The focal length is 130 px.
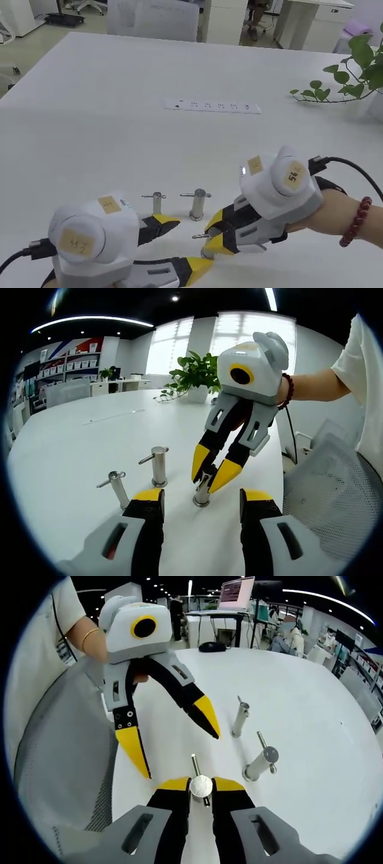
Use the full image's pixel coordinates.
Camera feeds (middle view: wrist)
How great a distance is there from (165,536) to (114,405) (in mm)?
649

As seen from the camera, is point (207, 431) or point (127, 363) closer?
point (207, 431)

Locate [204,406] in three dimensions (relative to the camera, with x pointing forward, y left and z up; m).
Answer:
(0.786, -0.032, 0.176)

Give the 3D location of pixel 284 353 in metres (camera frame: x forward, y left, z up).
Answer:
(0.085, -0.084, 0.080)

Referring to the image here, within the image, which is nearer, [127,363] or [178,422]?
[178,422]

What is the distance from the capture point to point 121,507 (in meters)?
0.12

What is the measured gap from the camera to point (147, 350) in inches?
134.12

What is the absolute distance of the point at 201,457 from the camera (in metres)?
0.15

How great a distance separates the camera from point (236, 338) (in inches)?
77.49

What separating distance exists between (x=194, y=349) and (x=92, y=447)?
3010mm

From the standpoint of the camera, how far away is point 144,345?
344.9cm

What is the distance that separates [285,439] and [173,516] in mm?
2432

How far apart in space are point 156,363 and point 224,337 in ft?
7.43

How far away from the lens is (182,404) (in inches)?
28.80

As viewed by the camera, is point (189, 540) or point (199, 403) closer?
point (189, 540)

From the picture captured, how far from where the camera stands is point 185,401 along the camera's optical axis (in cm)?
85.2

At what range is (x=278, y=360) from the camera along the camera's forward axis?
9.4 cm
